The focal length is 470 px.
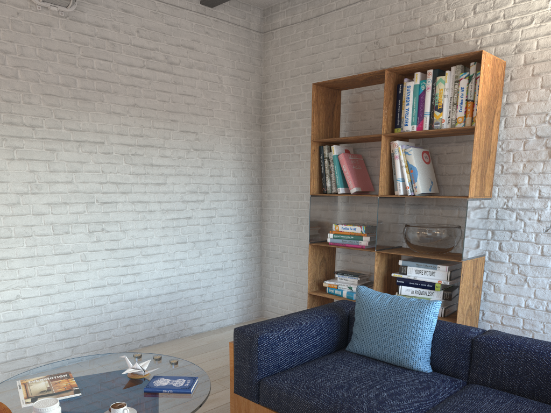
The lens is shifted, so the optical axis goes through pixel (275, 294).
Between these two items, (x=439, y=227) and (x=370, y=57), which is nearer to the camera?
(x=439, y=227)

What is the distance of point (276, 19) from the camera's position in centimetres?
435

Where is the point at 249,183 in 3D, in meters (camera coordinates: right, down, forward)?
(-0.26, -1.10, 4.69)

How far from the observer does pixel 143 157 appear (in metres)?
3.84

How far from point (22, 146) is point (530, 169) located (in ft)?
11.1

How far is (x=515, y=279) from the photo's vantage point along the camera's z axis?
10.5 feet

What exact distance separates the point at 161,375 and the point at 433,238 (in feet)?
6.53

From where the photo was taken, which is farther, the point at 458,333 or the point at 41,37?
the point at 41,37

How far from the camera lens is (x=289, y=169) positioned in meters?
4.52

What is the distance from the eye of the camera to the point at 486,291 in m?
3.36

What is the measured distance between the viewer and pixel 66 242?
11.5ft

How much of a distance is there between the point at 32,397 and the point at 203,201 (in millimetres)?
2559

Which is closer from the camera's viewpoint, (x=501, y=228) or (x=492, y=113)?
(x=492, y=113)

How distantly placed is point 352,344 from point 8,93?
2.77 meters

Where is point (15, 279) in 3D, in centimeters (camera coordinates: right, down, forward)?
(-183, -10, 331)

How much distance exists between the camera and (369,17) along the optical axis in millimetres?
3681

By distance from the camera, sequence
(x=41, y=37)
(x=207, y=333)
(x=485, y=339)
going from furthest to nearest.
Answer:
(x=207, y=333) > (x=41, y=37) > (x=485, y=339)

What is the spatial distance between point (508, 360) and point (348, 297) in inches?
62.7

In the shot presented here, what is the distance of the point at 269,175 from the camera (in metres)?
4.72

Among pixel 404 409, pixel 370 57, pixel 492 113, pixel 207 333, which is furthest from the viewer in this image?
pixel 207 333

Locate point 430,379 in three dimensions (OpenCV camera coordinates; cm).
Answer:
(80, 45, 243)

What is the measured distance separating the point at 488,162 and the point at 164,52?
2.66 m

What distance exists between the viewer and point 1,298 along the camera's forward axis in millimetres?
3266
